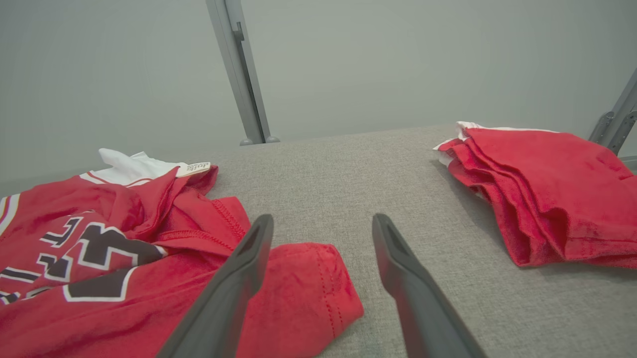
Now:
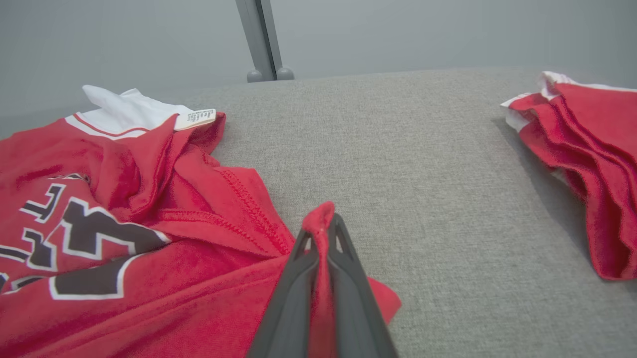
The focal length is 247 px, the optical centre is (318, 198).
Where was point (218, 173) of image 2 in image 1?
[208, 202]
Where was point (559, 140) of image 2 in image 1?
[471, 167]
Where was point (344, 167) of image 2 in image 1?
[312, 200]
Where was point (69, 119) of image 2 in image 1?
[84, 175]
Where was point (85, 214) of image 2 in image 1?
[101, 232]
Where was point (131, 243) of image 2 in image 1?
[135, 255]
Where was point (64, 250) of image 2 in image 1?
[79, 262]
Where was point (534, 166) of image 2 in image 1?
[462, 191]
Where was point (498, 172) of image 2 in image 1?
[433, 196]
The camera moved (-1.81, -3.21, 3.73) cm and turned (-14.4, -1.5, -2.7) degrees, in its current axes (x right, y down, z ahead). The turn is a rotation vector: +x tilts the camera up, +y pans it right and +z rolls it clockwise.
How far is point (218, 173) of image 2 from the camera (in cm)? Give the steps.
Same point in image 1: (208, 202)
Lens distortion: small
Without the rotation = (208, 202) rotated by (14.4, 1.5, 2.7) degrees = (214, 134)
Parallax in y = 134 - 173 = -39 px
Pixels from centre = 134 - 198 = -64 px
Depth = (focal length * move down - pixels from centre * move ahead) / parallax = (247 * (-3.21) - (-64) * 3.73) / (-39) = (-792.87 - (-238.72)) / (-39) = -554.15 / (-39) = 14.2 cm
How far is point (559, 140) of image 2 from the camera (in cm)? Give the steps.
Same point in image 1: (471, 167)
Lens distortion: too large to triangulate
Depth by eye: about 14.9 cm
